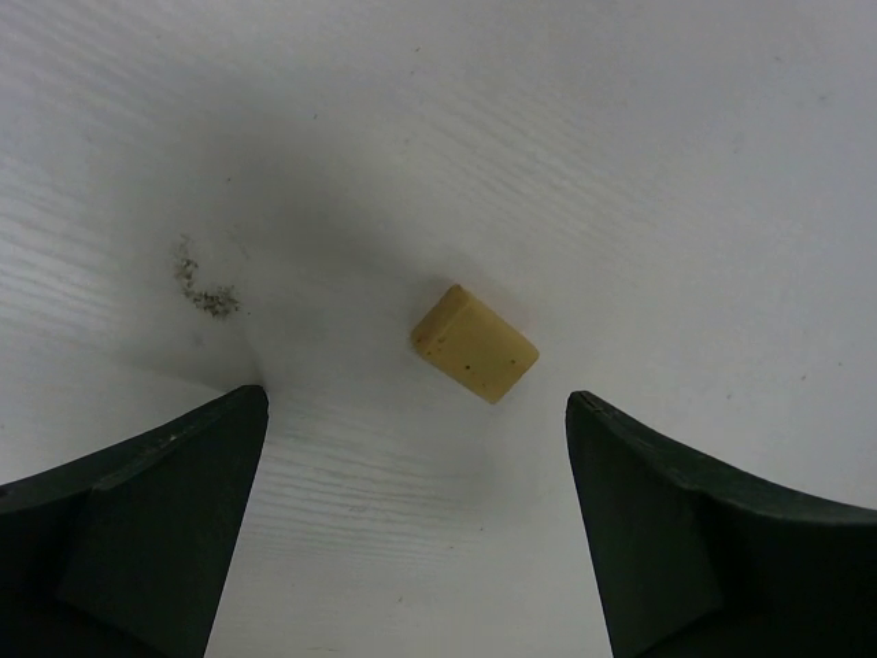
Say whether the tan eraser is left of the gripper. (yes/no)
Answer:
no
